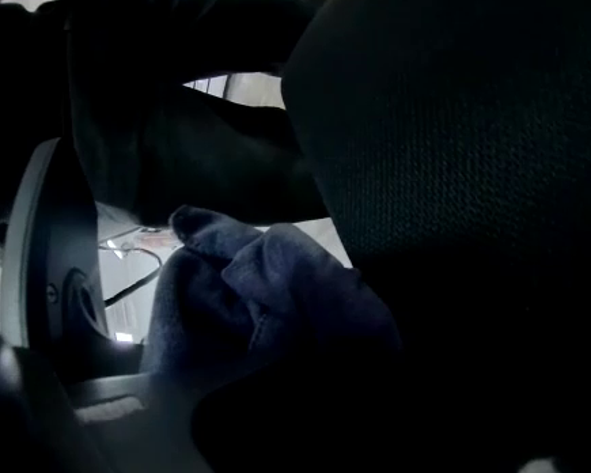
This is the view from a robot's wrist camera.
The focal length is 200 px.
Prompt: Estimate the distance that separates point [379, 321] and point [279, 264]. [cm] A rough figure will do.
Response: about 6cm

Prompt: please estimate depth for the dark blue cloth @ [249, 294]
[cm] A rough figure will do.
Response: about 11cm

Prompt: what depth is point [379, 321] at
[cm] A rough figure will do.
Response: about 9cm

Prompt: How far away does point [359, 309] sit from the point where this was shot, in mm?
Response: about 98mm

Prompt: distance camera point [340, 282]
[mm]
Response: about 106mm

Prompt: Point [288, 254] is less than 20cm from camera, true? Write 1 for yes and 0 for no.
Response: 1

